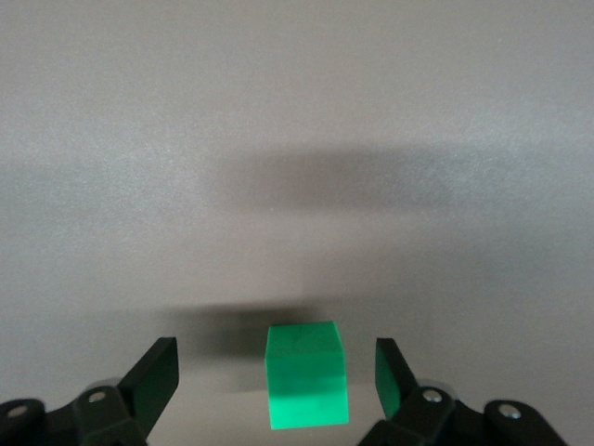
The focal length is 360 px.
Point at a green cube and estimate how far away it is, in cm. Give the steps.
Location: (306, 371)
Edges: (302, 324), (310, 425)
Size in pixels = sqrt((310 - 302)**2 + (425 - 324)**2) = 101 px
True size ~ 4.7 cm
Distance from the camera = focal length * true size / size in pixels = 360 * 4.7 / 101 = 16.8 cm
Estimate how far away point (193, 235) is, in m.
0.184
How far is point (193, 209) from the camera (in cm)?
18.3
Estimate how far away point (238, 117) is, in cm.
17.8
